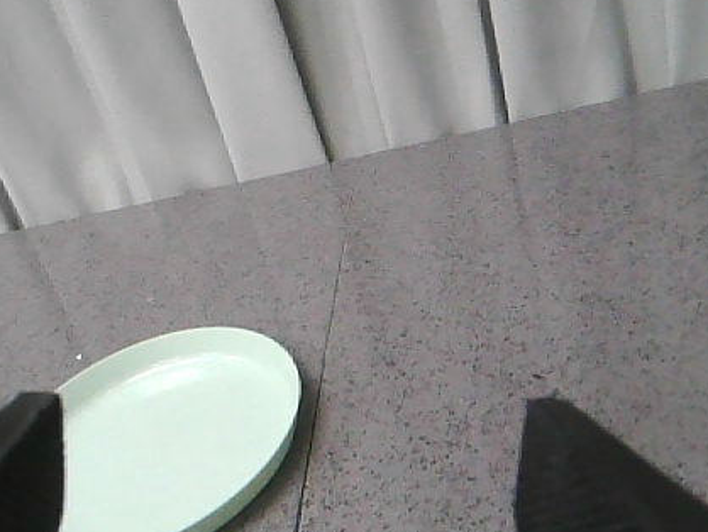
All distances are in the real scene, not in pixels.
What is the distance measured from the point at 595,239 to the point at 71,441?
0.359 meters

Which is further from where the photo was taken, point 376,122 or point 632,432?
point 376,122

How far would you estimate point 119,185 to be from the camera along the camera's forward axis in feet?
2.782

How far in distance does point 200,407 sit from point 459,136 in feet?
1.280

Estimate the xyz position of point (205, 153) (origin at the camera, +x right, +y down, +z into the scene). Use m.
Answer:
(-0.146, -0.111, 0.814)

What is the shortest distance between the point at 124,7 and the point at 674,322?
1.774ft

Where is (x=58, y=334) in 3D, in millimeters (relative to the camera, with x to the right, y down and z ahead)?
(-230, 54, 641)

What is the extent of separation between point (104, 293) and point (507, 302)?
0.337m

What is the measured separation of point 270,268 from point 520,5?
0.318 meters

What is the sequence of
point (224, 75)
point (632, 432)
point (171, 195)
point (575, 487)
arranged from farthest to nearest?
point (171, 195), point (224, 75), point (632, 432), point (575, 487)

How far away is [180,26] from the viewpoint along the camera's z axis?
76.3 cm

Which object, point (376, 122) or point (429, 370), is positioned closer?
point (429, 370)

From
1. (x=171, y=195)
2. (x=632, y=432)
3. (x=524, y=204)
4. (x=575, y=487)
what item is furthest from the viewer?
(x=171, y=195)

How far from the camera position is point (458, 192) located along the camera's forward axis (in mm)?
680

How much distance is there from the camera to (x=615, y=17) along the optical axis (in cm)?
74.8

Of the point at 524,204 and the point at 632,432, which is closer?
the point at 632,432

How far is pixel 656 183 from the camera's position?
61.4 centimetres

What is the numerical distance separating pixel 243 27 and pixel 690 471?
1.732 feet

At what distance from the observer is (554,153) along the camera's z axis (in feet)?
2.295

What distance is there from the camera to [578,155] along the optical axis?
686 millimetres

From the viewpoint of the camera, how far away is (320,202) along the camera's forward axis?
28.71 inches

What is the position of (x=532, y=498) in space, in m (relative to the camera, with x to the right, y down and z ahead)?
(0.024, 0.032, 0.117)

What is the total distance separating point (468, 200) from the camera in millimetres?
664
